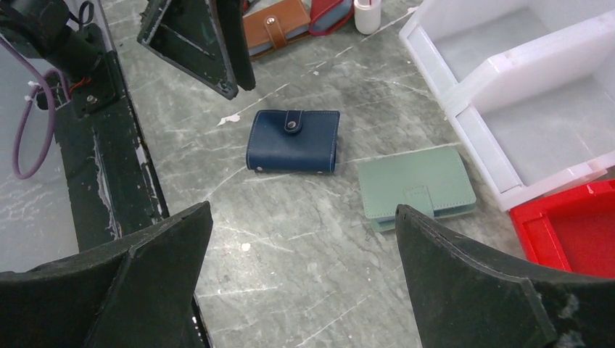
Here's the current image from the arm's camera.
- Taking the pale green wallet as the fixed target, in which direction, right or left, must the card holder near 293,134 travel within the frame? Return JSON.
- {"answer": "right"}
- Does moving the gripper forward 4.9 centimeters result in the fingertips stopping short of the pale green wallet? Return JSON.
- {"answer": true}
